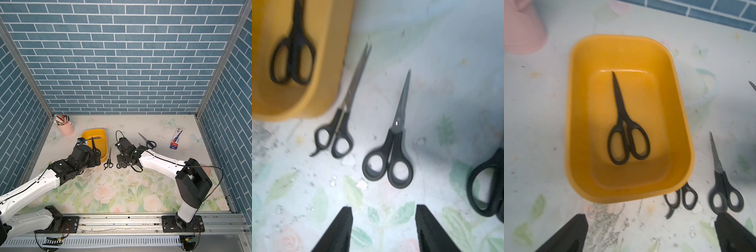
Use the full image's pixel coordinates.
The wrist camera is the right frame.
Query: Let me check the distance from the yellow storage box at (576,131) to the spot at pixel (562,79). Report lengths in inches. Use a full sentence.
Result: From the yellow storage box at (576,131) to the spot at pixel (562,79) it is 5.2 in.
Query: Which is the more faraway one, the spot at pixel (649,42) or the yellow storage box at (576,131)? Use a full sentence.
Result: Given the spot at pixel (649,42) and the yellow storage box at (576,131), the farther one from the lens is the spot at pixel (649,42).
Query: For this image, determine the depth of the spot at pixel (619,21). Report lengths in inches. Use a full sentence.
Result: The range from the camera to the spot at pixel (619,21) is 14.1 in.
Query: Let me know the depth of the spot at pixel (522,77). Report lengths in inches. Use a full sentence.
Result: The spot at pixel (522,77) lies at roughly 11.3 in from the camera.
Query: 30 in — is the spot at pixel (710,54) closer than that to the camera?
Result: yes
